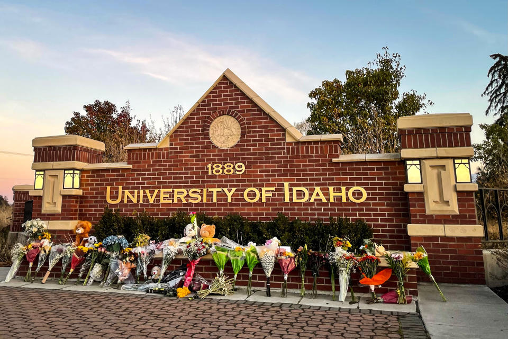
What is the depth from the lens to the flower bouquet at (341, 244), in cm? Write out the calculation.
Edge pixels: (332, 240), (351, 245)
Physical size across the line of sight ≈ 33.4 cm
Apparent size = √((351 − 332)² + (245 − 240)²) = 20 px
Focal length ≈ 360 px
Distance from the camera = focal length × physical size ÷ apparent size = 360 × 33.4 ÷ 20 = 601.2 cm
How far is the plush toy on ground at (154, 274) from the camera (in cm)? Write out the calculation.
Edge pixels: (157, 265), (153, 281)
Physical size across the line of sight ≈ 31.2 cm
Apparent size = √((157 − 153)² + (281 − 265)²) = 16 px
Distance from the camera = focal length × physical size ÷ apparent size = 360 × 31.2 ÷ 16 = 702.0 cm
